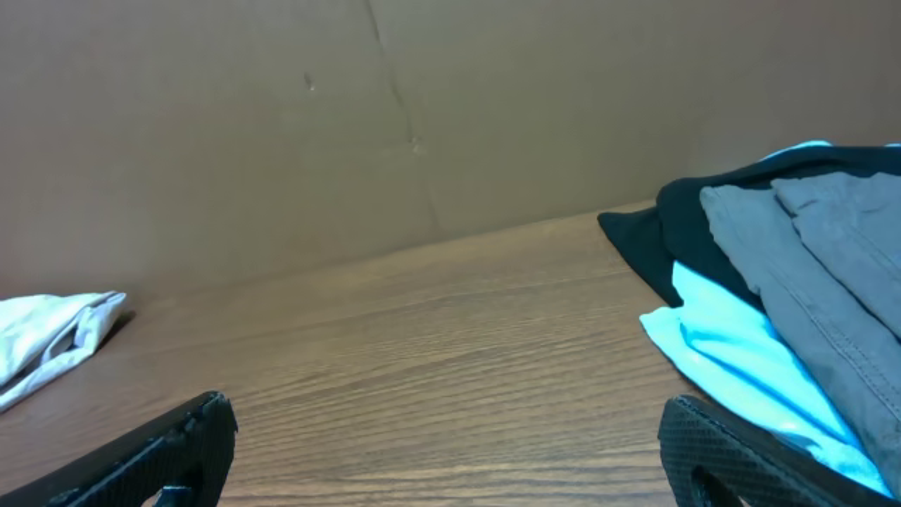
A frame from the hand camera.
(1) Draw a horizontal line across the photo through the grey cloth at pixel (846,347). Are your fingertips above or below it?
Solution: below
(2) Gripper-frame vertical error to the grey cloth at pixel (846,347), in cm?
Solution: 8.9 down
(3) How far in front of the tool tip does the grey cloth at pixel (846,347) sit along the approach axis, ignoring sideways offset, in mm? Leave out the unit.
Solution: 148
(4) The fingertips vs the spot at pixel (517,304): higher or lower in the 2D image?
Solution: lower
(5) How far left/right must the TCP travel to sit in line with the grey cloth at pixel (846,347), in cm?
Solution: 23.3 right
